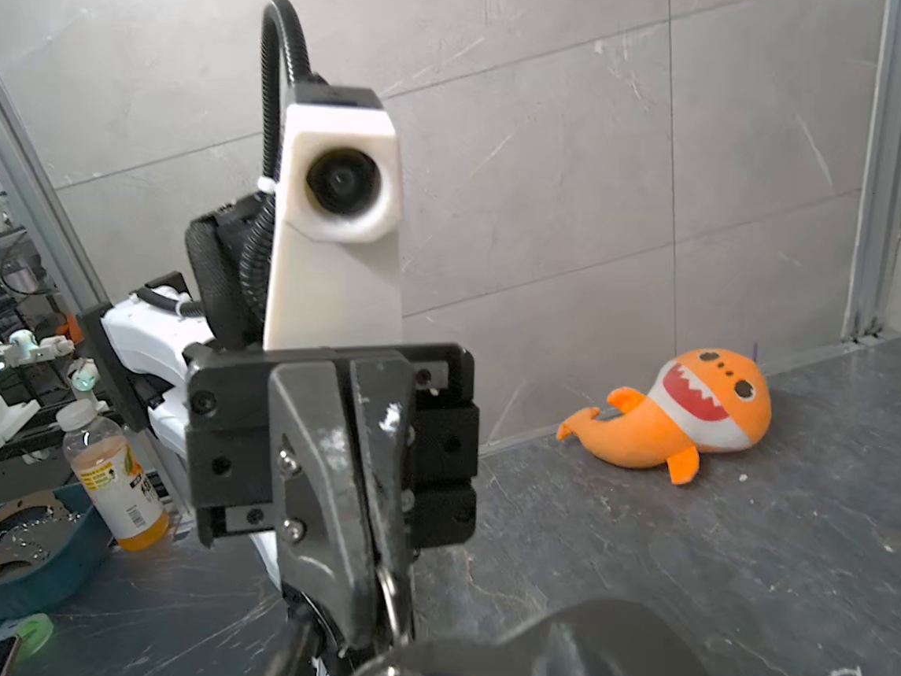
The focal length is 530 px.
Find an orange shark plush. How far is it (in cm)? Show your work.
Location: (707, 408)
Endpoints: (607, 461), (760, 373)
Apparent size = sqrt((760 - 607)**2 + (461 - 373)**2) = 177 px
Physical size ~ 19.0 cm
Depth = focal length * physical size / apparent size = 530 * 19.0 / 177 = 56.9 cm
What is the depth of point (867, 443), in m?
0.58
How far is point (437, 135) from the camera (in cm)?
63.4
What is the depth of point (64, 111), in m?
0.57
